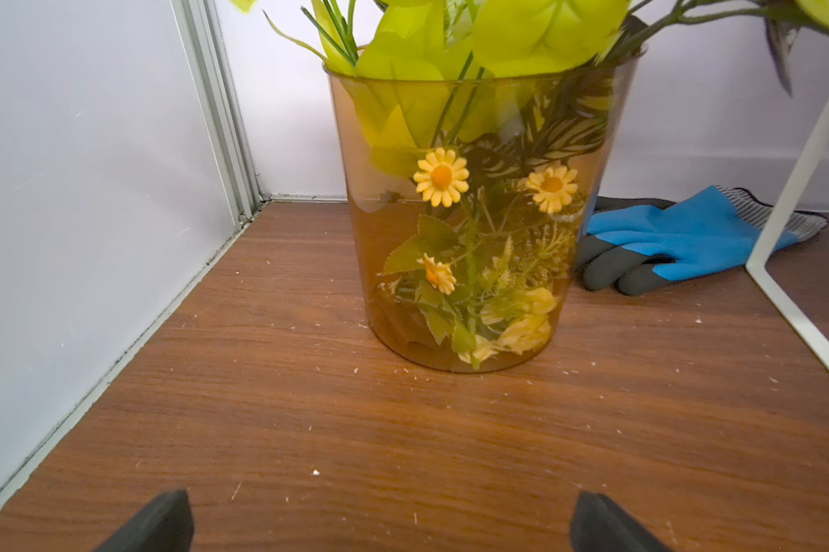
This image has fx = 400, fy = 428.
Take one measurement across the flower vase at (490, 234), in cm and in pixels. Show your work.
True size ≈ 16.2 cm
Edge pixels: (483, 79), (497, 369)
Apparent size = √((497 - 483)² + (369 - 79)²) = 290 px
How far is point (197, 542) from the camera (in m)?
0.19
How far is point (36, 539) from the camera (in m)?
0.20
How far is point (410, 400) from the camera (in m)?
0.25
